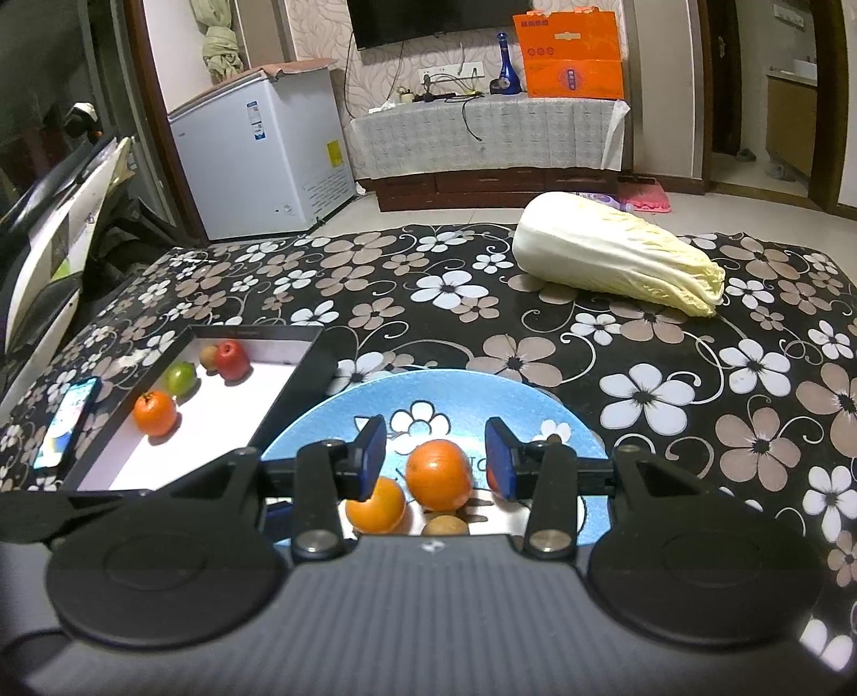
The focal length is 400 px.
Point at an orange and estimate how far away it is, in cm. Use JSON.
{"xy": [437, 474], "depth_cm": 19.2}
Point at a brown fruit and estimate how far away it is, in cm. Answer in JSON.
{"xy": [445, 525], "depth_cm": 17.8}
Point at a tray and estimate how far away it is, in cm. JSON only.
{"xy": [300, 386], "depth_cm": 27.4}
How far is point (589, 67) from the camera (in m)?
1.227
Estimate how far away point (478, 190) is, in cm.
173.0
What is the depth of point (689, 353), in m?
0.272
